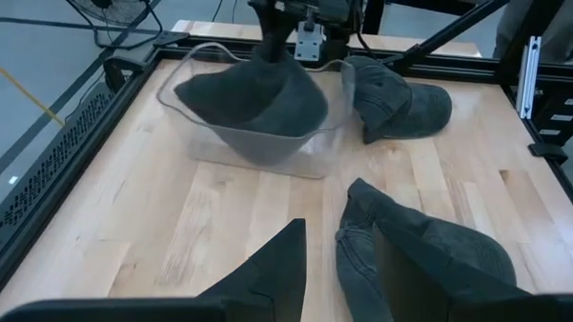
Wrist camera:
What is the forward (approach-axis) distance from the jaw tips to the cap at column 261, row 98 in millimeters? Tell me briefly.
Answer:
Something like 324 mm.
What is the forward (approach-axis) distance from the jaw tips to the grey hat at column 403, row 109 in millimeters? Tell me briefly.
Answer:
Something like 419 mm.
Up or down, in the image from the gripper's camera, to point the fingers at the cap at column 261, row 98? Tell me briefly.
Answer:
Up from the camera's view.
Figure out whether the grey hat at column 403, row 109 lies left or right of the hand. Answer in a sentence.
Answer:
It's right for the grey hat at column 403, row 109.
